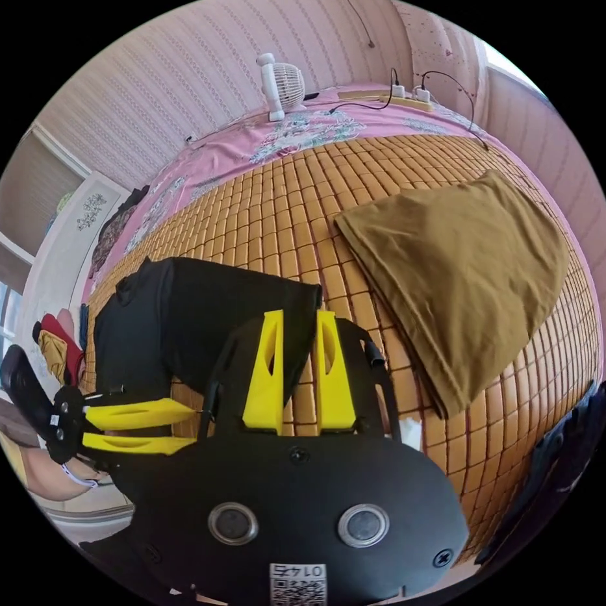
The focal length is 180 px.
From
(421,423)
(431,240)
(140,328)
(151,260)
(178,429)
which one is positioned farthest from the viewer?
(151,260)

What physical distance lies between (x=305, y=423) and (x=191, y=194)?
2.229ft

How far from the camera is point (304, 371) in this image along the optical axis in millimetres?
188

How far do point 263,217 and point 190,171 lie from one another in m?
0.690

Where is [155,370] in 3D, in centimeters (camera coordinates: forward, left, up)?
(25.6, 27.2, -12.1)

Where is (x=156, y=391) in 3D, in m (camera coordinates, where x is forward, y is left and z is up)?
(0.238, 0.262, -0.155)

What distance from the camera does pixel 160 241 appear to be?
1.384 ft

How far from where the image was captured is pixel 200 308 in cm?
26.1

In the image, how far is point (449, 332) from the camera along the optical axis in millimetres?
139

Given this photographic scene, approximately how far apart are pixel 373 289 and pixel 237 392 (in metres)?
0.177

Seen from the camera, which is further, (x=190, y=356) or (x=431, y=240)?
(x=190, y=356)

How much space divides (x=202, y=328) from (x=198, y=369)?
2.34 inches

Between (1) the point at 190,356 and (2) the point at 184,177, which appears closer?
(1) the point at 190,356

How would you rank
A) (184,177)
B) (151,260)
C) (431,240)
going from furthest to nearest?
(184,177), (151,260), (431,240)

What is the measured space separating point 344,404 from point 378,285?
15.5 cm

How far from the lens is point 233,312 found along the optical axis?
0.238m

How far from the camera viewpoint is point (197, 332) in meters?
0.247

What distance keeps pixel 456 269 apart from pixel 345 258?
5.11 inches

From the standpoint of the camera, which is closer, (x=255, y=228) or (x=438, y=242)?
(x=438, y=242)

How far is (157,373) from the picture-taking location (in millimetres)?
252

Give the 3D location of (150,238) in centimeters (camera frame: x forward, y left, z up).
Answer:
(47.5, 52.1, 23.0)

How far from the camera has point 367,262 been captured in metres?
0.199

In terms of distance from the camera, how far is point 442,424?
124 millimetres
